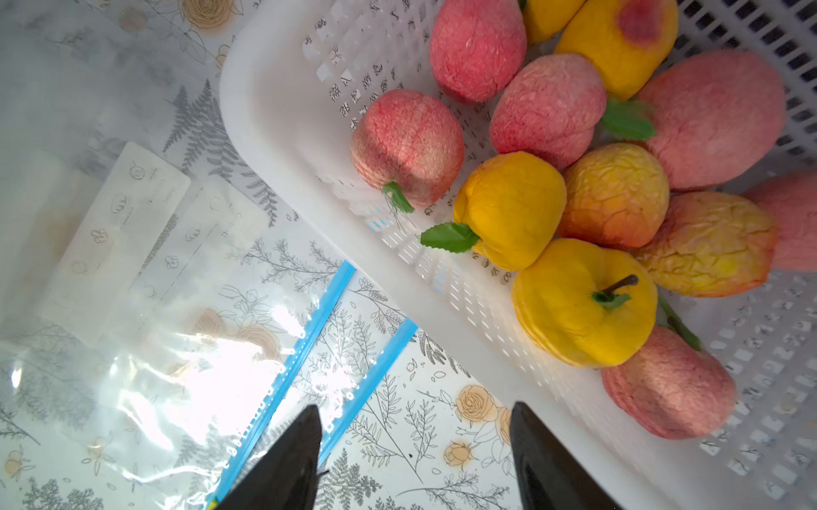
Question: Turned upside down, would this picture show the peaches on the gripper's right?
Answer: No.

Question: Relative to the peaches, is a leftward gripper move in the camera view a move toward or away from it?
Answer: Away from.

